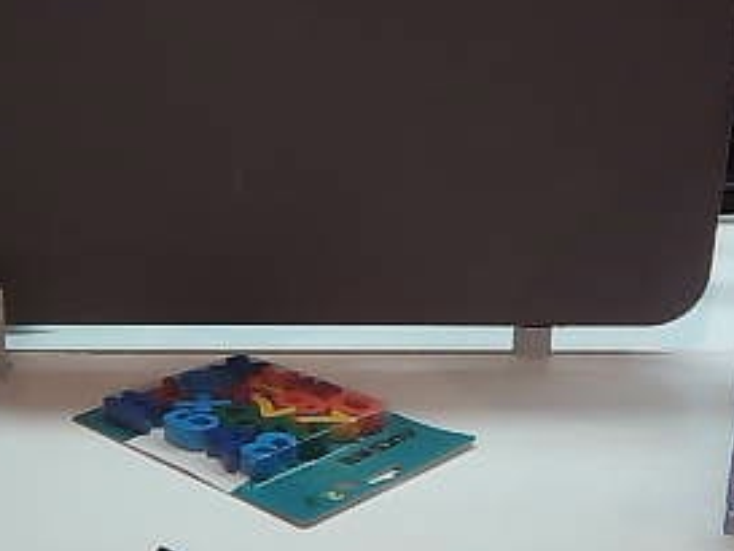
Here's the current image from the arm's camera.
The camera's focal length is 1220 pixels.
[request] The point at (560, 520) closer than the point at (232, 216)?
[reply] Yes.
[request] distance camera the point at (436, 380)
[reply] Approx. 28.6 inches.
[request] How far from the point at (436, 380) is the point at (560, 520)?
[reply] Approx. 7.2 inches.
